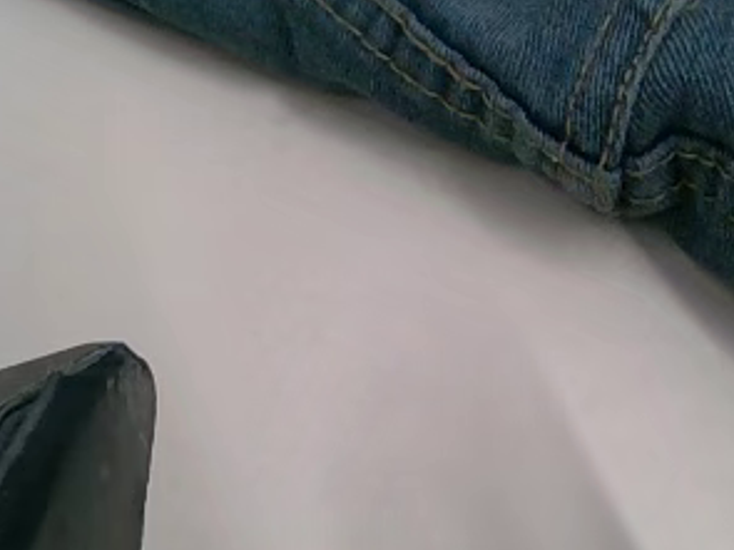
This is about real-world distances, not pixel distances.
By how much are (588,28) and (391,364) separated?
70 millimetres

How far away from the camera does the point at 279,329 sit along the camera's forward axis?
16.3cm

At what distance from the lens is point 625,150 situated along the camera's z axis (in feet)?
0.553

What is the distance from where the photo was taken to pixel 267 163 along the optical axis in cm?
18.8

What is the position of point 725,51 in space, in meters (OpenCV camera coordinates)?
(0.061, -0.038, 0.163)

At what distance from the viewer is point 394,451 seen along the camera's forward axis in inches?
5.88

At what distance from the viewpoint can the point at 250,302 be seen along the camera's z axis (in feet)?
0.547

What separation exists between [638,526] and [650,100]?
71mm

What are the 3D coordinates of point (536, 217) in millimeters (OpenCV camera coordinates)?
(32, -11, 181)

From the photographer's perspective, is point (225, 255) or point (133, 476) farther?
point (225, 255)

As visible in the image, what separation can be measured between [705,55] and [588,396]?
0.200 ft

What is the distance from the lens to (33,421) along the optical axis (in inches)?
2.81

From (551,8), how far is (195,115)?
72mm

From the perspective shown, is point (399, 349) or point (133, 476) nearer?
point (133, 476)

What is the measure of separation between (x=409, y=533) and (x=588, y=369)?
42mm

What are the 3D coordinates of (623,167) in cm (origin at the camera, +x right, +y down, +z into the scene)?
(4.5, -1.9, 17.0)

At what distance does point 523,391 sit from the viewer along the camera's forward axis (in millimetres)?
157

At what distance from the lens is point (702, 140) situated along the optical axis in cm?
16.5

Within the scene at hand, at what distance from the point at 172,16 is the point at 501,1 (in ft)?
0.234

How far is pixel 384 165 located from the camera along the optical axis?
189 millimetres
